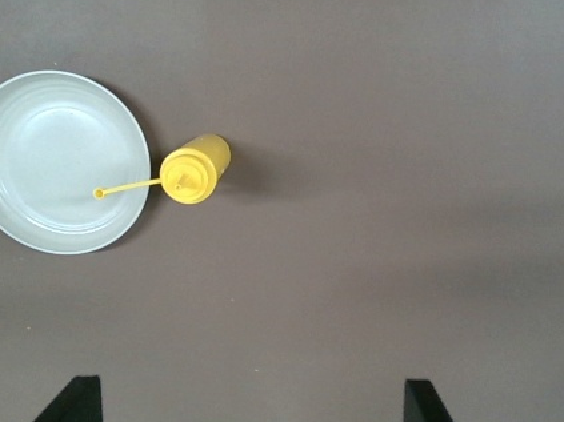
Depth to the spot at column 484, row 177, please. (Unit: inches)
Close to 22 inches.
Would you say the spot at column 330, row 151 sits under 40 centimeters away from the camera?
no
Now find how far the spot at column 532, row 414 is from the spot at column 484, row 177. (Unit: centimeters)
~31 centimeters
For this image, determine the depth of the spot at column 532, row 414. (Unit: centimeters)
I'd estimate 64 centimeters.
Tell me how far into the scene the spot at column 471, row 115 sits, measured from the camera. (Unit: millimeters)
Depth: 551 millimeters.
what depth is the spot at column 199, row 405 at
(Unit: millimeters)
Looks like 641 millimeters.
